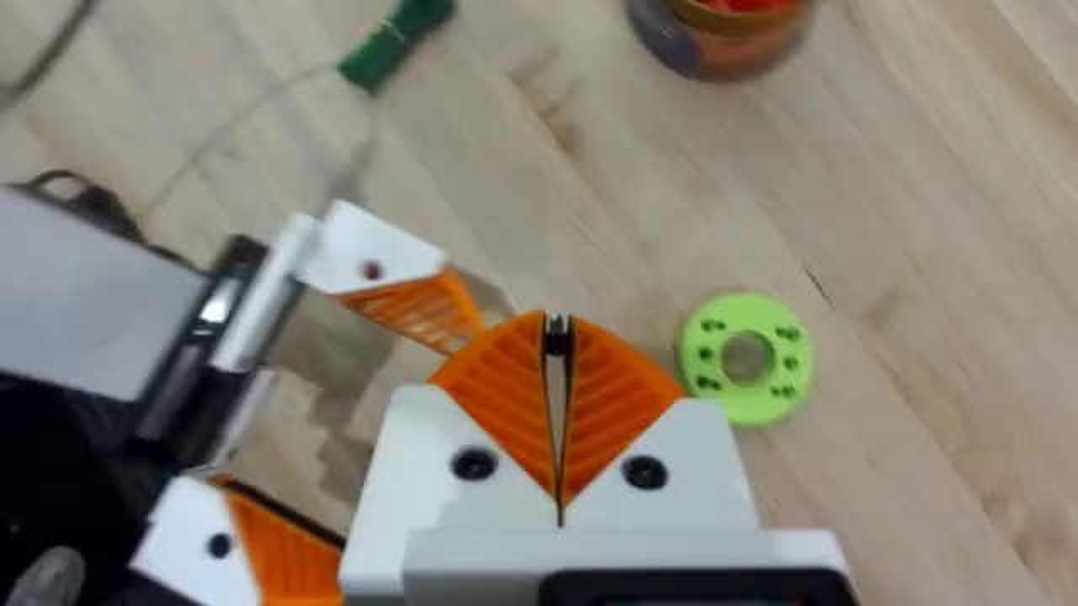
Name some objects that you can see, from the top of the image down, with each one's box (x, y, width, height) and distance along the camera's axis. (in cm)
1. green wire bundle: [337, 0, 118, 94], 43.7 cm
2. lime green ring: [680, 293, 135, 133], 42.2 cm

